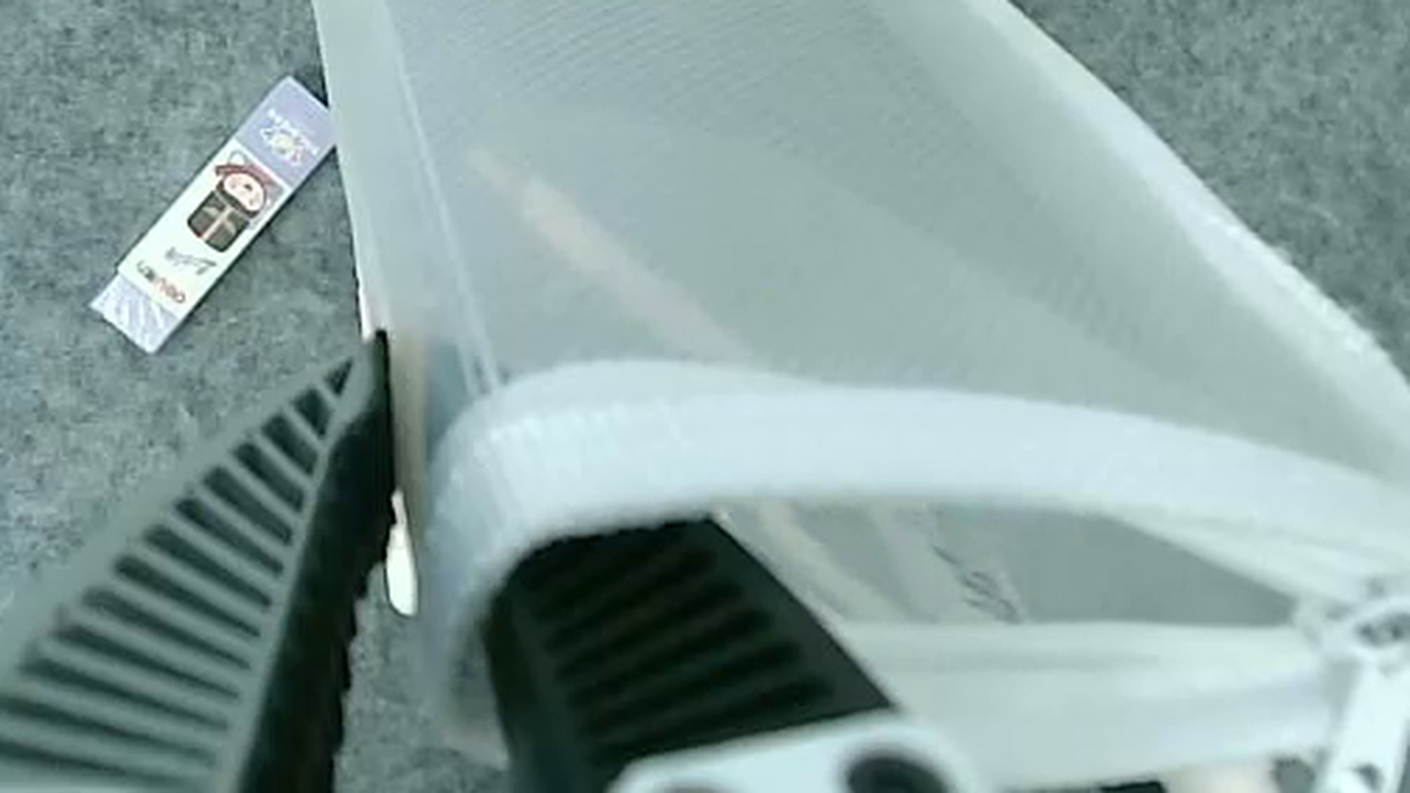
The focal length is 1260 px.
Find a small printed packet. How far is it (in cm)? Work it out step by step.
Location: (284, 141)
Edge pixels: (188, 188), (249, 241)
Span in the image = √((249 − 188)² + (241 − 188)²) = 81 px
Actual span ≈ 1.6 cm
Depth = focal length × actual span ÷ span in the image = 1260 × 1.6 ÷ 81 = 24.9 cm
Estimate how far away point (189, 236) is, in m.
0.254
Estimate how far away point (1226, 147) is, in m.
0.289
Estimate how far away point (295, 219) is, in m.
0.257
